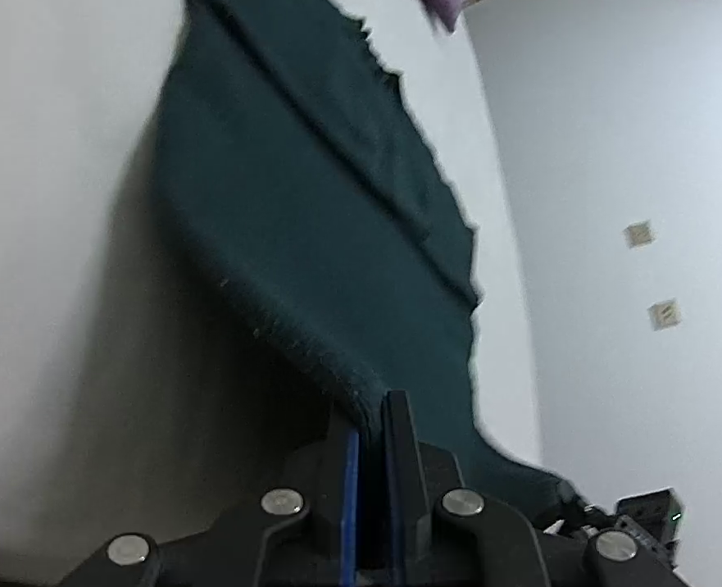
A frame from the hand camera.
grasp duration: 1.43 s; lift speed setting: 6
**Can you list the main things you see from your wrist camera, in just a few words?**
Dark green cloth, pale surface, wall, two wall plates, gripper

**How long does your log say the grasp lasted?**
The grasp lasted 1.43 seconds.

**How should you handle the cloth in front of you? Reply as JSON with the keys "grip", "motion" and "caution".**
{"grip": "pinch the fabric firmly between the jaws", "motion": "lift or fold slowly and smoothly", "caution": "avoid snagging or overstretching the material"}

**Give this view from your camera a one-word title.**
Fabric

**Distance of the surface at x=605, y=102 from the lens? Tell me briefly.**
1.93 metres, roughly.

